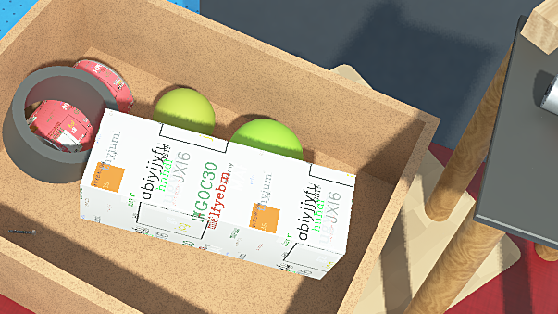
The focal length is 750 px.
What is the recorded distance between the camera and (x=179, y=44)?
0.776 m

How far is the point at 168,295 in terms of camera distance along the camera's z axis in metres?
0.706

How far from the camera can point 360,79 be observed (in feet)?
2.862

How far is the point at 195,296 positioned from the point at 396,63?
0.673 meters

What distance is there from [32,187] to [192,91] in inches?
7.41

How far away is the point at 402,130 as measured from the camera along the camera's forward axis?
0.720 meters

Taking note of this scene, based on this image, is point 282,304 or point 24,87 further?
point 282,304

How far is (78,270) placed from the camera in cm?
70.9

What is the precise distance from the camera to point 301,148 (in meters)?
0.744

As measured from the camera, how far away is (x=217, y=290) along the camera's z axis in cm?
71.3

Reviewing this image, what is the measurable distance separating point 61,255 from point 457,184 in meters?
0.381

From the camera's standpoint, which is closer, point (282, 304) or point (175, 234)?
point (175, 234)

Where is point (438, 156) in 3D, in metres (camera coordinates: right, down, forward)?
(0.172, -0.001, 0.828)

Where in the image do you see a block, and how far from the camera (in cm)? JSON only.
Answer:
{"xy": [551, 23], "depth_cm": 53.7}

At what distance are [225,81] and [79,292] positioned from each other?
297 millimetres

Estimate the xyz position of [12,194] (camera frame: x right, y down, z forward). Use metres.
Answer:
(-0.266, 0.037, 0.744)

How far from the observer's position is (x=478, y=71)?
1197 millimetres
